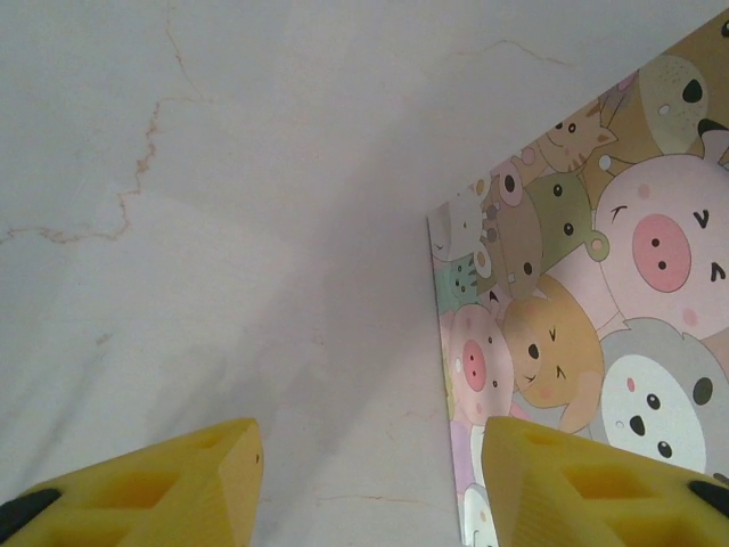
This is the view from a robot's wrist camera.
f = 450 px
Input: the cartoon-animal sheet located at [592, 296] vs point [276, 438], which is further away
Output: Point [276, 438].
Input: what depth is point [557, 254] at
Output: 18.3 cm.
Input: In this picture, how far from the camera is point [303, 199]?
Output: 27.8 cm.
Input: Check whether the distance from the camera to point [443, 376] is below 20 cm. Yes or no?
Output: No.
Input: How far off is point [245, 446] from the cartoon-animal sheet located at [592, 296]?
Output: 13.8 cm.
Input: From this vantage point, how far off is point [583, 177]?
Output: 16.9 cm.
